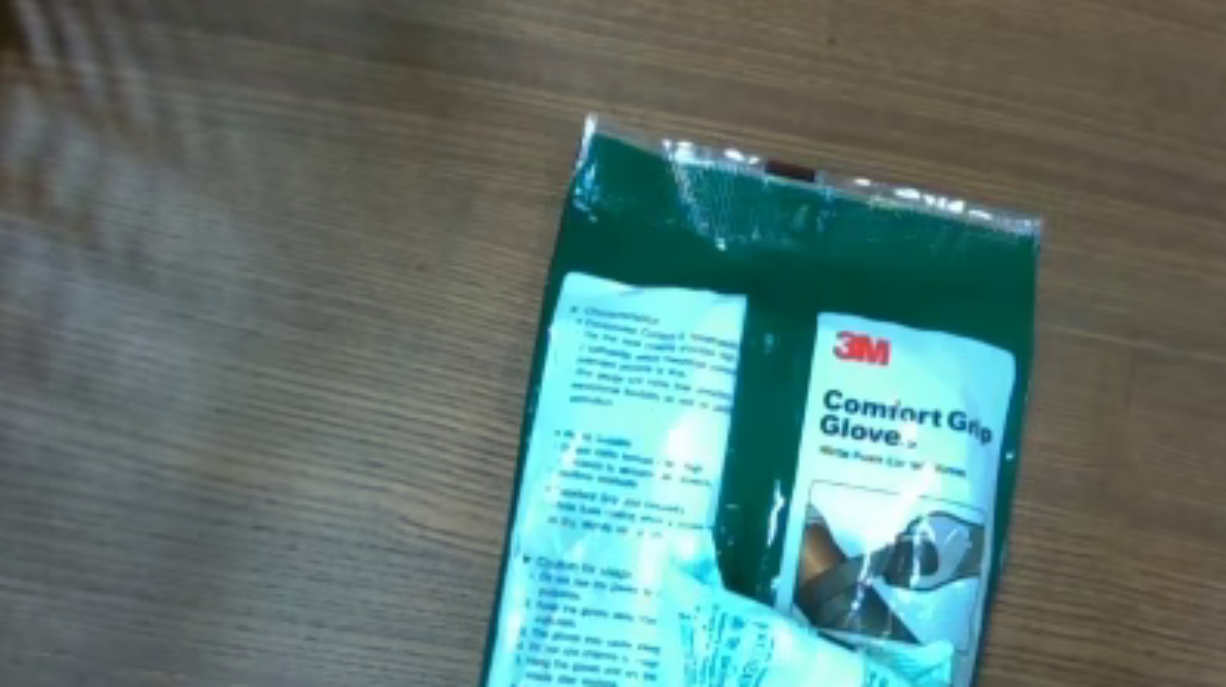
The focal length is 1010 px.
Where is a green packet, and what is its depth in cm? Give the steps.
Position in the image: (775, 413)
Opposite edges: (510, 533), (983, 613)
Size in pixels = √((983 − 510)² + (613 − 533)²) = 480 px
True size ≈ 12.7 cm
Depth = focal length × true size / size in pixels = 1010 × 12.7 / 480 = 26.7 cm
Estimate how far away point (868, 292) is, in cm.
28.4
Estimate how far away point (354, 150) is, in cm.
28.2
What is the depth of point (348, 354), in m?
0.272
